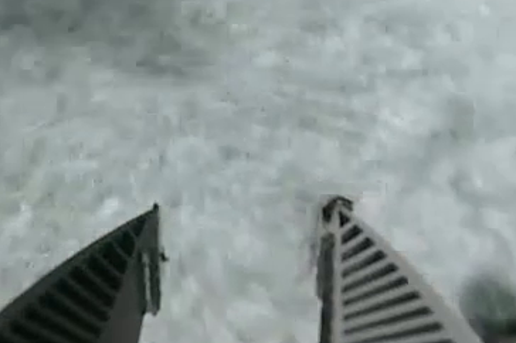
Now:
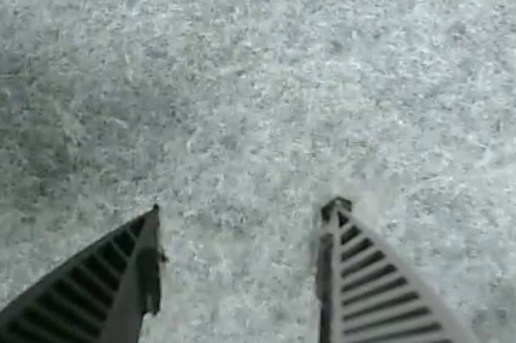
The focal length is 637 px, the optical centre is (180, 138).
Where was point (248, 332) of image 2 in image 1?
[195, 173]
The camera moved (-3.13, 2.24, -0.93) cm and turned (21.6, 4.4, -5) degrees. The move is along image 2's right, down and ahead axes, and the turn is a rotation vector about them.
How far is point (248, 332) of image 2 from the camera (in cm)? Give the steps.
Match in image 1: (195, 173)
Lens distortion: small
Corrected for the turn = (195, 173) rotated by (-21.6, -4.4, 5) degrees = (130, 431)
Shift in x = 130 - 248 = -118 px
Pixels from centre = 130 - 180 = -50 px
Depth = (focal length * move right - pixels from centre * move ahead) / shift = (637 * (-3.13) - (-50) * (-0.93)) / (-118) = (-1993.81 - 46.5) / (-118) = -2040.31 / (-118) = 17.3 cm
